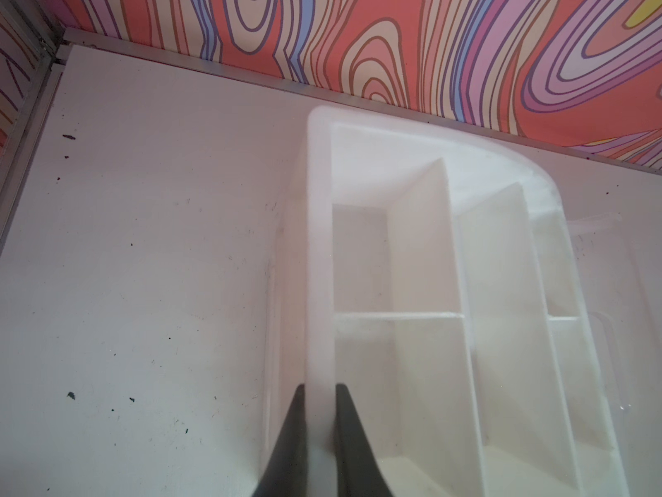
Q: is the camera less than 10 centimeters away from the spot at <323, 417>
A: Yes
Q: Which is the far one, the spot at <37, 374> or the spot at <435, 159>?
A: Ranking the spot at <37, 374> and the spot at <435, 159> by depth, the farther comes out as the spot at <37, 374>.
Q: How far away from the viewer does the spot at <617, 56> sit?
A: Seen from the camera, the spot at <617, 56> lies at a depth of 40.6 centimeters.
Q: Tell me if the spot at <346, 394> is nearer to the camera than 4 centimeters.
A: No
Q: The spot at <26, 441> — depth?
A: The spot at <26, 441> appears at a camera distance of 24.7 centimeters.
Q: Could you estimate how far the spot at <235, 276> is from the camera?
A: The camera sees the spot at <235, 276> at a depth of 33.0 centimeters.
